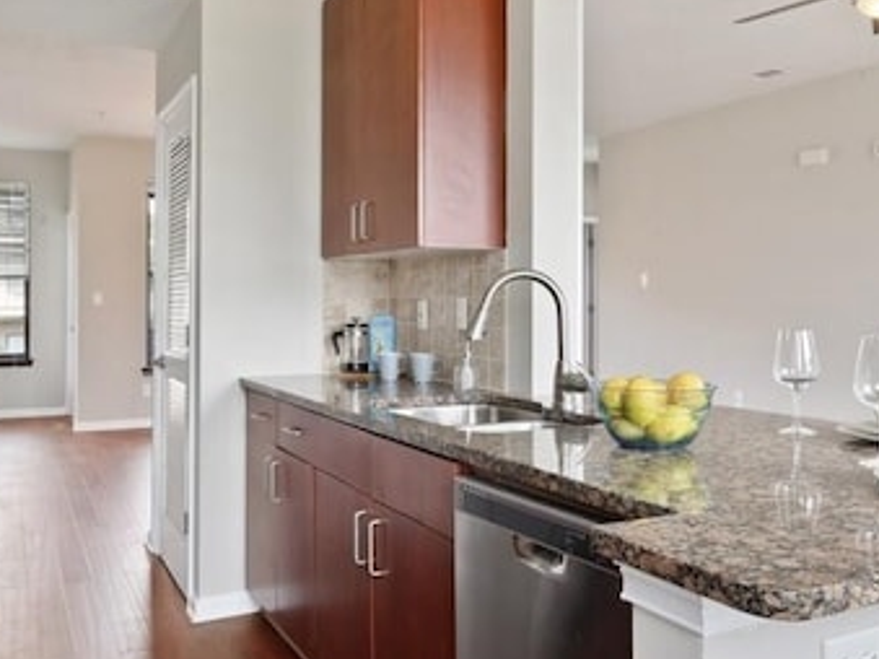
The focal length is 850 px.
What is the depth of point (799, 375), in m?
1.737
